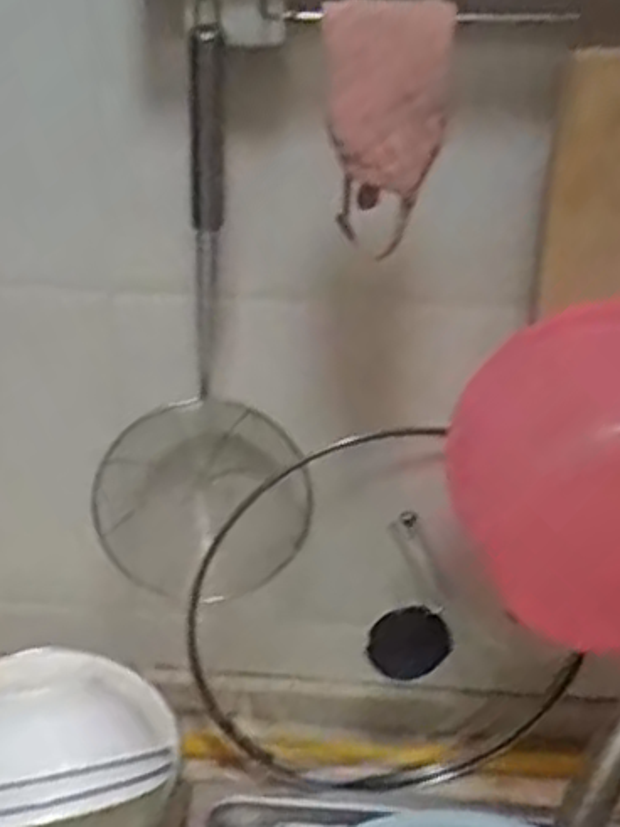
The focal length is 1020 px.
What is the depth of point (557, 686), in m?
0.74
